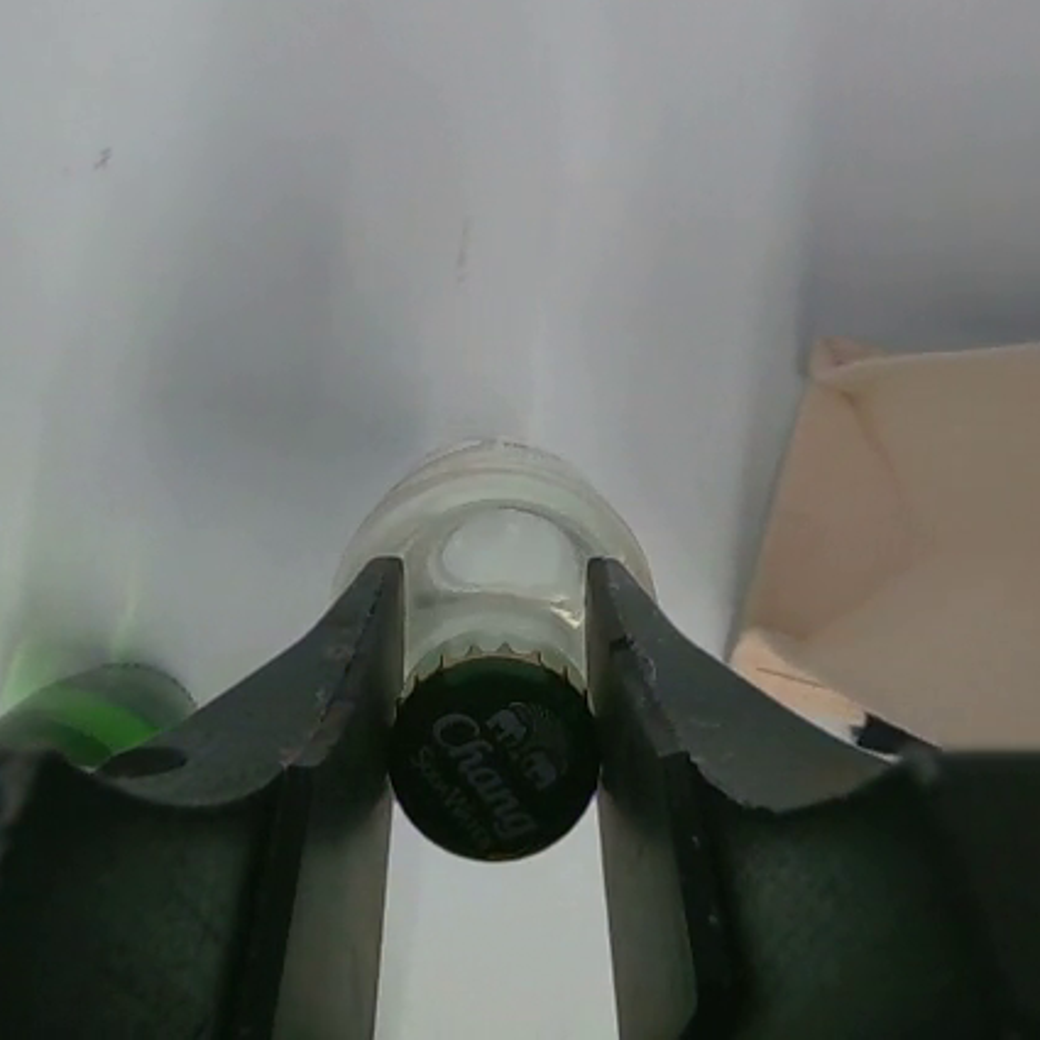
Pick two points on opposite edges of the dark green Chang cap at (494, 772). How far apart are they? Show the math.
Actual size ~ 2.7 cm
Edges: (494, 652), (494, 860)
Apparent size = 860 - 652 = 208 px
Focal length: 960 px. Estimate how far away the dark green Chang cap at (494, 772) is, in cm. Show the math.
Depth = focal length * actual size / apparent size = 960 * 2.7 / 208 = 12.5 cm
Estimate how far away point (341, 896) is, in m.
0.084
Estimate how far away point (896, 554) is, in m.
0.342
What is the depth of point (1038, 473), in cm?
27.1
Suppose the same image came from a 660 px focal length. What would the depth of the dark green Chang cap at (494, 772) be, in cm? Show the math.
Depth = focal length * actual size / apparent size = 660 * 2.7 / 208 = 8.6 cm
